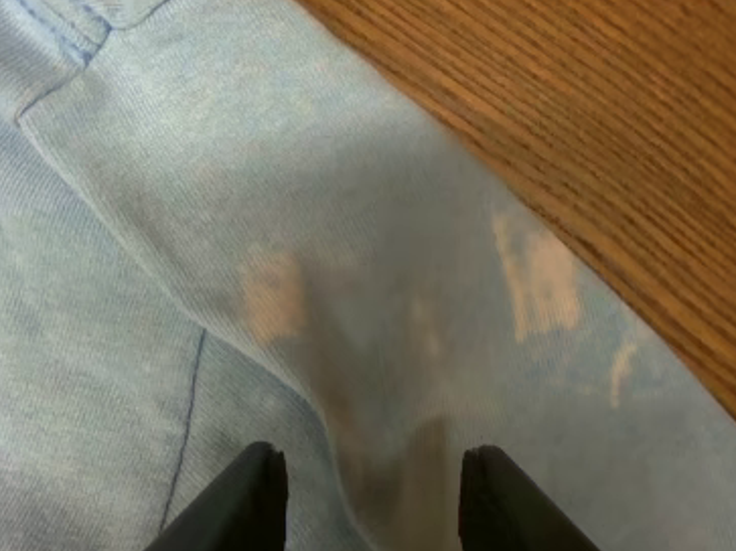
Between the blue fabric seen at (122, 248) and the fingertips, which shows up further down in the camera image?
the fingertips

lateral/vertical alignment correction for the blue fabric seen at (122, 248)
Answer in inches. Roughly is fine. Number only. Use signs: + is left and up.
2, 1

